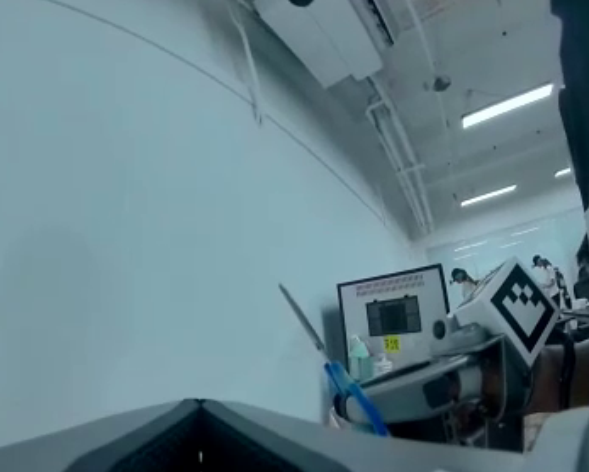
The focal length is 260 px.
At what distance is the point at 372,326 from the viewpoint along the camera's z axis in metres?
1.042

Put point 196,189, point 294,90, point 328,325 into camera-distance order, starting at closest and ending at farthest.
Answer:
1. point 196,189
2. point 328,325
3. point 294,90

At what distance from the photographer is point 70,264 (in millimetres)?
358

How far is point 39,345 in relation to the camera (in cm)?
26.3

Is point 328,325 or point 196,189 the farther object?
point 328,325

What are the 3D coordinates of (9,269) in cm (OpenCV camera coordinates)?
(-47.2, 4.1, 25.5)

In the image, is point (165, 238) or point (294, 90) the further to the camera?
point (294, 90)

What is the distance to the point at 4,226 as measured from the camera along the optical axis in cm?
26.3

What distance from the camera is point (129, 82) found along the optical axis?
63.3 cm

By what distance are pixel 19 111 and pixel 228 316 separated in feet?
2.470

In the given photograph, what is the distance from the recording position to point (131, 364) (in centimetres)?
40.5

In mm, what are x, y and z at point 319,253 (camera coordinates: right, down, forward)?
(130, 89, 1362)

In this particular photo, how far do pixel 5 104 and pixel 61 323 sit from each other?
0.515m

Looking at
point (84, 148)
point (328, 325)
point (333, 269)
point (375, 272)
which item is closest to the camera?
point (84, 148)

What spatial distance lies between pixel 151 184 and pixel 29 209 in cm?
31.5

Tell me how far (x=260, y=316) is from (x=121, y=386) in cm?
49.6

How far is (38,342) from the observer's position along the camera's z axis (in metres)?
0.262

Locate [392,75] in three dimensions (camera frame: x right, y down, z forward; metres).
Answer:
(1.353, -2.012, 3.224)

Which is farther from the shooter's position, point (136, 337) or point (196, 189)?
point (196, 189)

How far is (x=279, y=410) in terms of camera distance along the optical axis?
0.766 metres

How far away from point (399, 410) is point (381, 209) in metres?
3.550

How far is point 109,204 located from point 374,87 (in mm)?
2513

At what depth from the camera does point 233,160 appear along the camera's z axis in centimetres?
95.4
